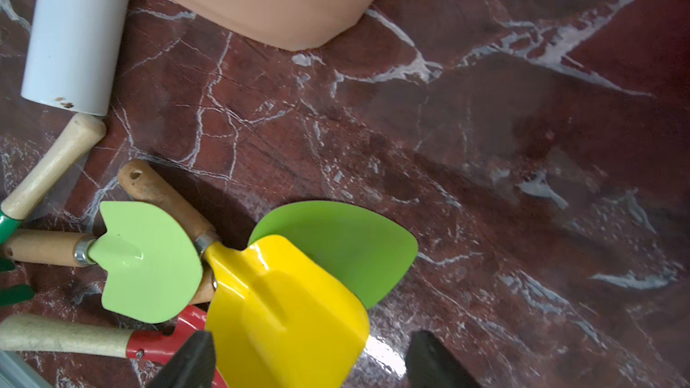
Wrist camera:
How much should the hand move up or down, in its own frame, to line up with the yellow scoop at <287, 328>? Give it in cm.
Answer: down 4.8 cm
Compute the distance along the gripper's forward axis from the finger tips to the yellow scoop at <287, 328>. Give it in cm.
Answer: approx. 4.3 cm
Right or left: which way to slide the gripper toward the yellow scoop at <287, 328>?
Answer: left
